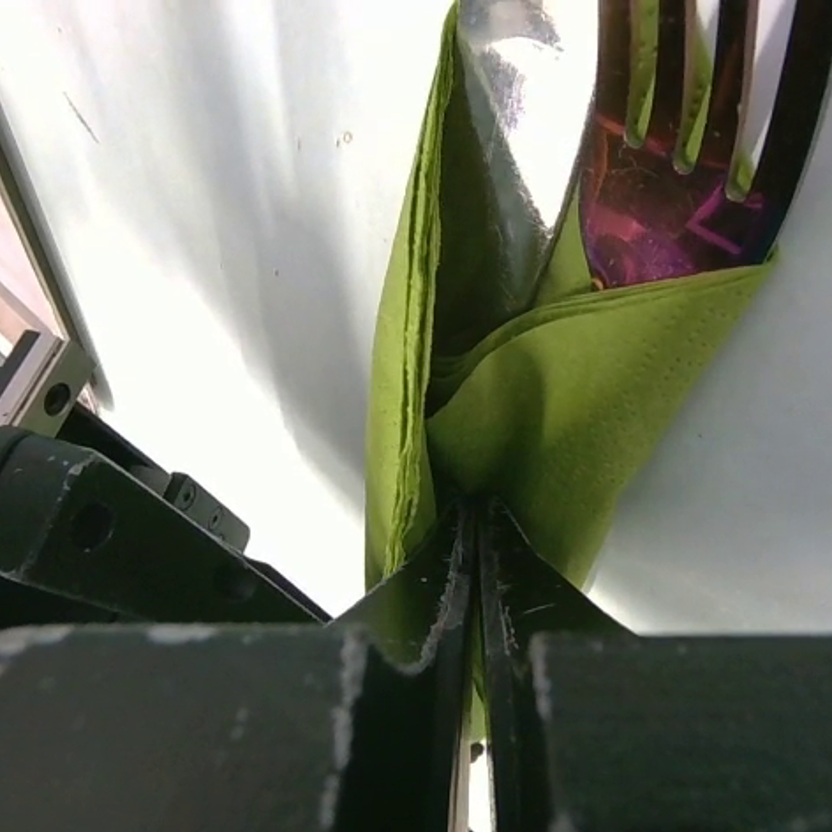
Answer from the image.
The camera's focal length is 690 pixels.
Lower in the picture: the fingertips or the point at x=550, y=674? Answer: The point at x=550, y=674
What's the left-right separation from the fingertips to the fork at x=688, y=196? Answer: 2.5 cm right
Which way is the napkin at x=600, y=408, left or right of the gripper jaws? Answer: Right
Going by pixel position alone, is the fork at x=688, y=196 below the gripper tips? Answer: No
